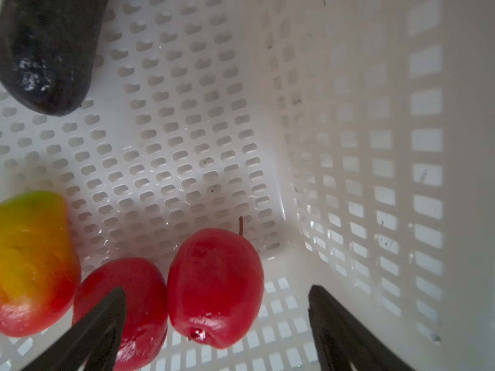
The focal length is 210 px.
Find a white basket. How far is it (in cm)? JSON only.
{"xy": [189, 120], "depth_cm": 14.0}
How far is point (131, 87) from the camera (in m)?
0.133
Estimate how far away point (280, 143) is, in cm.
13.9
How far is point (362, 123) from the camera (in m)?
0.079
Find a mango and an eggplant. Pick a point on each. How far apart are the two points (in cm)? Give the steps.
Mango: pixel (22, 263), depth ≈ 11.4 cm
Eggplant: pixel (44, 32), depth ≈ 9.2 cm
Difference across the image ≈ 10.8 cm
Depth difference = 11.4 − 9.2 = 2.2 cm
Total distance = √(difference across the image² + depth difference²) = √(10.8² + 2.2²) = 11.0 cm
